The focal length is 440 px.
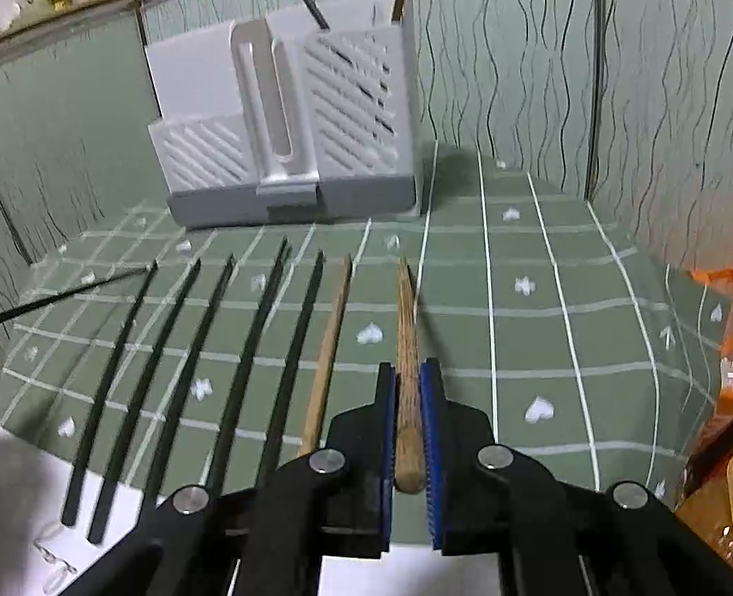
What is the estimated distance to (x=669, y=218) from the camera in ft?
1.817

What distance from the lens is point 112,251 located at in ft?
1.299

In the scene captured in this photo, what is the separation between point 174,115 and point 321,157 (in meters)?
0.152

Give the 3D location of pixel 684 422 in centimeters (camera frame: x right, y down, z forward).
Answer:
(19.4, 8.1, 20.9)

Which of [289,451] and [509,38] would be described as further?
[509,38]

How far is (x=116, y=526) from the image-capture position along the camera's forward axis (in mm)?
180

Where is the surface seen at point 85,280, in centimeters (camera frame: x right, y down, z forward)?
(-27.5, -1.3, 36.2)

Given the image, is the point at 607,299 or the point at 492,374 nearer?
the point at 492,374

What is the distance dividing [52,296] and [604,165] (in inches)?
28.39

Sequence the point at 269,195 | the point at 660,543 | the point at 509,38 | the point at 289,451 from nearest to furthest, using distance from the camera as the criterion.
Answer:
the point at 660,543 → the point at 289,451 → the point at 269,195 → the point at 509,38

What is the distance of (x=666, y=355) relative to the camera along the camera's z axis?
218mm

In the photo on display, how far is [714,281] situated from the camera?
1.582 ft

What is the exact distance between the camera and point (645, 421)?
19.0cm

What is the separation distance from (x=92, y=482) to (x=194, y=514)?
200 mm

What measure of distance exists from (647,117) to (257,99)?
0.516m

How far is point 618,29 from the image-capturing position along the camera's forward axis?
1.386 ft

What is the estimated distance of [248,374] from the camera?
0.824 ft

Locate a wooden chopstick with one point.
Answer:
(405, 315)
